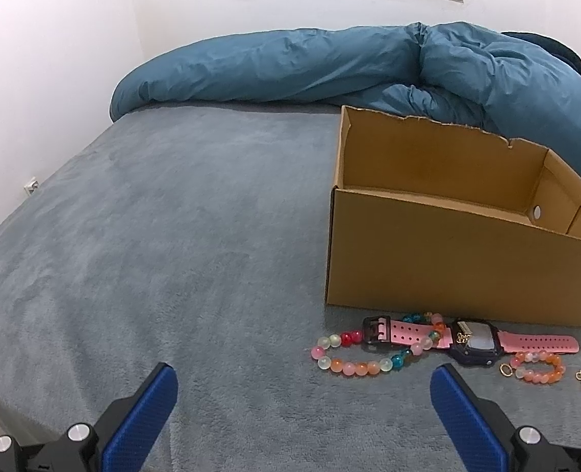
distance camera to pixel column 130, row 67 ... 1185 millimetres.
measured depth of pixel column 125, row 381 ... 187 millimetres.
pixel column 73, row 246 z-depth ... 308 millimetres.
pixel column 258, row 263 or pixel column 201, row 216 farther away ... Pixel column 201, row 216.
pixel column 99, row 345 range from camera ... 209 millimetres.
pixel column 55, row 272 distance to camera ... 274 millimetres.
